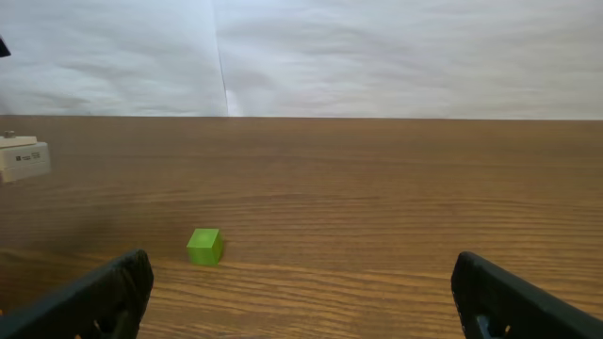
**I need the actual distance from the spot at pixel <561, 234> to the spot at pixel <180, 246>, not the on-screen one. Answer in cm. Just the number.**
42.1

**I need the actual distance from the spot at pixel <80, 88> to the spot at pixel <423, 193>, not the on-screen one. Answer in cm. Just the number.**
72.2

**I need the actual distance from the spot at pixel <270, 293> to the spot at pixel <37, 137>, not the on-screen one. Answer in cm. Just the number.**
62.2

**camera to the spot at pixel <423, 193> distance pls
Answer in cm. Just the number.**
40.8

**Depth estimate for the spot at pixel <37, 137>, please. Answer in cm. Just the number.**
61.1

